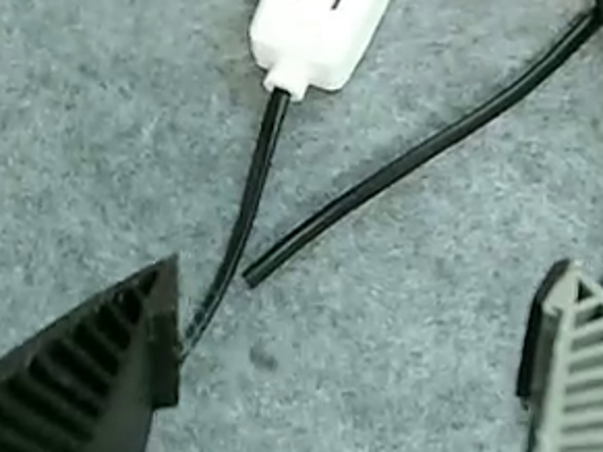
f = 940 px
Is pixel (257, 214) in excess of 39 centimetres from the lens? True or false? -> false
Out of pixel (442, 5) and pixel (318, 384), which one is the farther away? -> pixel (442, 5)
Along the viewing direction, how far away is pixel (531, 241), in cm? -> 24.1 centimetres
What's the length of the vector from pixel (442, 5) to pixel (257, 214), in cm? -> 8.3 centimetres
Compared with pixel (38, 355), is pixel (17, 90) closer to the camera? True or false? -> false
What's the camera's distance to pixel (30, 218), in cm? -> 24.1 centimetres
